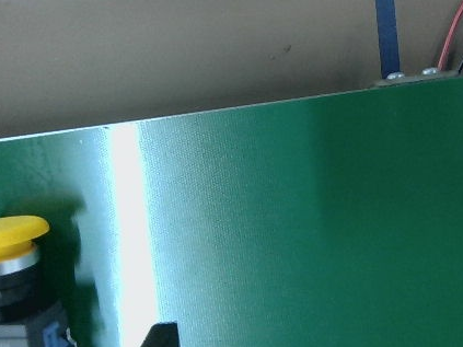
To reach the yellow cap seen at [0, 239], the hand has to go left.
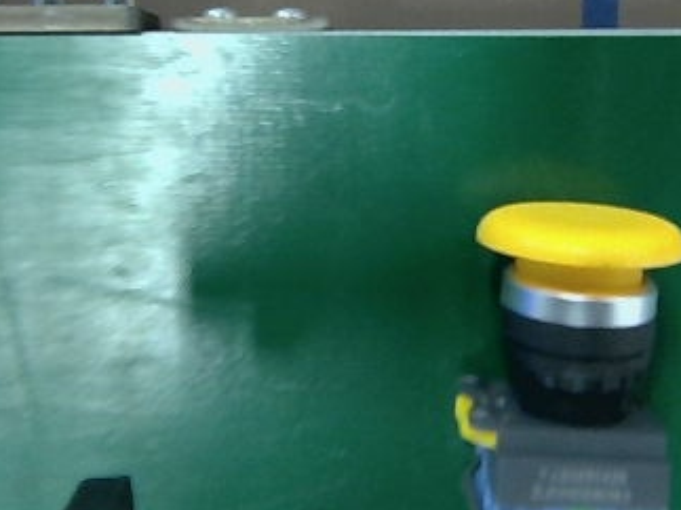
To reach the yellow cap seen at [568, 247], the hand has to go right.
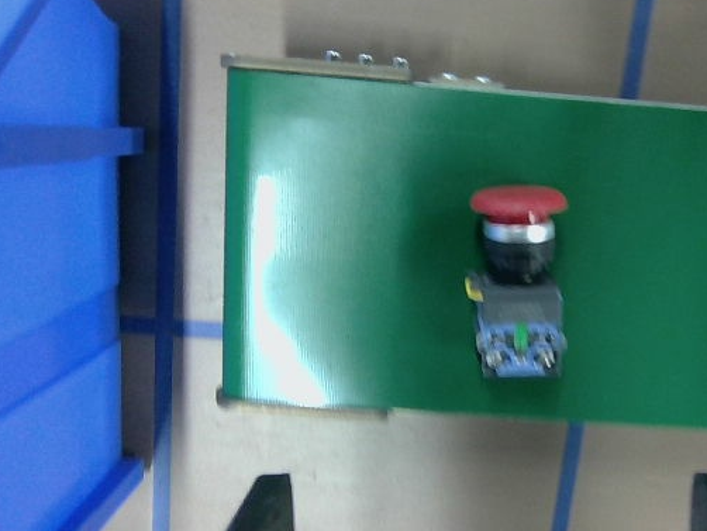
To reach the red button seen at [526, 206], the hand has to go right.
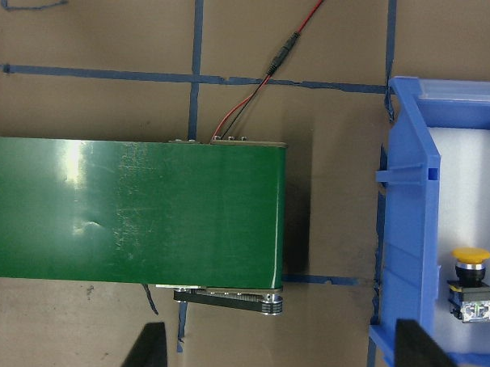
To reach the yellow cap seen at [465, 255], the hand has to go right.
